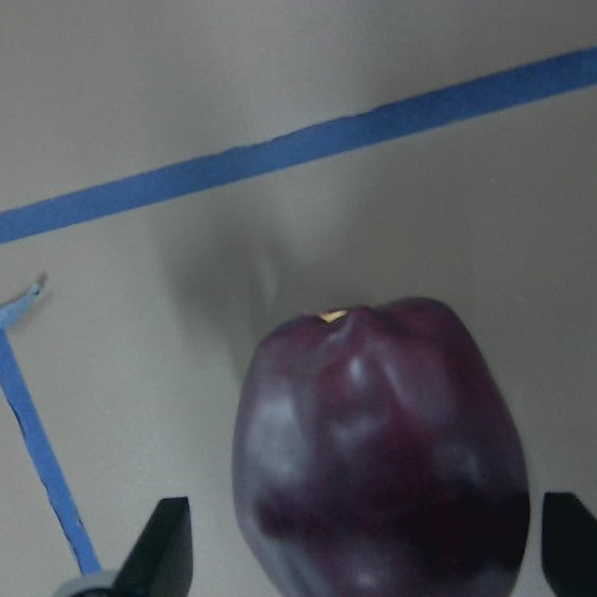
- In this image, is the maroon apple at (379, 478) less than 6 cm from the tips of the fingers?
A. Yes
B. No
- A
